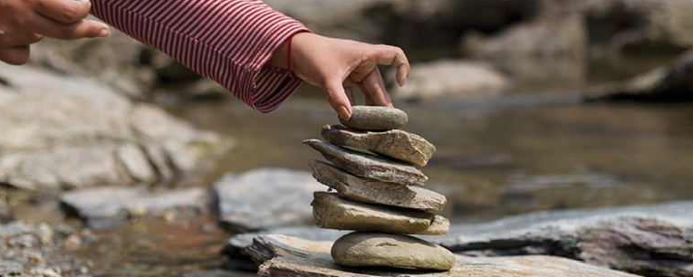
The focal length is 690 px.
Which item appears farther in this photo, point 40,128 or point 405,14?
point 405,14

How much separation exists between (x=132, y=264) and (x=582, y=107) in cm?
757

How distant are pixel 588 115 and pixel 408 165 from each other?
7.13 metres

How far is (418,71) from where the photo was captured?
12.6m

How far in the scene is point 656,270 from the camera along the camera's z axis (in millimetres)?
2813

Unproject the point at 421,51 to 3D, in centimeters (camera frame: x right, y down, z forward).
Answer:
(200, -233, 1834)

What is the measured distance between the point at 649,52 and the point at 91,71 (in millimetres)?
12179

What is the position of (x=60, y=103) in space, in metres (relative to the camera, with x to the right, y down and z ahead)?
(-2.69, -0.33, 6.51)

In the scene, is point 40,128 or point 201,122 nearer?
point 40,128

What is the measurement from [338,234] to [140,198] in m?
1.76

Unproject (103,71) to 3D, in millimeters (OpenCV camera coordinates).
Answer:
(-4899, -1344, 13964)

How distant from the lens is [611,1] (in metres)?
17.5

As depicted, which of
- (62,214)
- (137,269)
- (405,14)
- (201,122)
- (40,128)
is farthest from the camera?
(405,14)

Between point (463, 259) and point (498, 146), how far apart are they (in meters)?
4.56

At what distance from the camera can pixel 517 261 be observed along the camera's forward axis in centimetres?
258

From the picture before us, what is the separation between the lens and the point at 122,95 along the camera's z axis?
9.44m

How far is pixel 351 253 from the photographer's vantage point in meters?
2.20

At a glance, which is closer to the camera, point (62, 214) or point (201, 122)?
point (62, 214)

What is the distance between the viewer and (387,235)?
2276 millimetres

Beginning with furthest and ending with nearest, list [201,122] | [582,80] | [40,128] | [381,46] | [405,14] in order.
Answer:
[405,14] > [582,80] > [201,122] > [40,128] > [381,46]

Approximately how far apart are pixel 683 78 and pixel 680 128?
1879mm

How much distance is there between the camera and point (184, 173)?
5.78 m

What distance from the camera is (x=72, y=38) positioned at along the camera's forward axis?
5.38 ft
